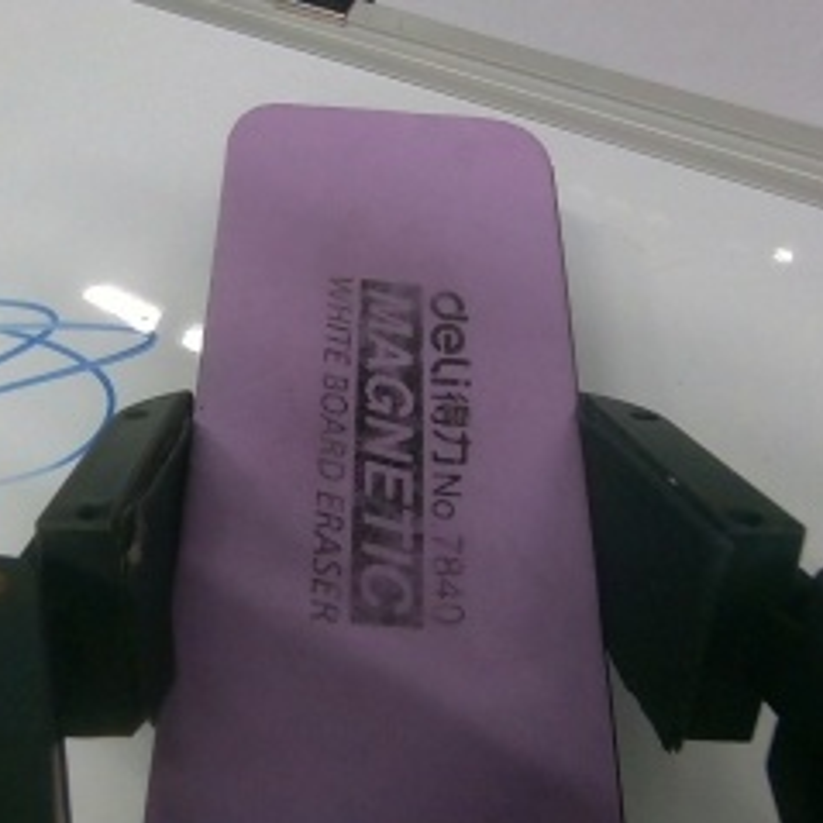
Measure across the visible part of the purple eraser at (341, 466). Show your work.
True span ~ 4.3 cm
Endpoints: (194, 466), (580, 466)
Span in the image = 580 - 194 = 386 px
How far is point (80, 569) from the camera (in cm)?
6.7
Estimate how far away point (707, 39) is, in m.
0.172
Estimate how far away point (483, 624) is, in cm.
7.7
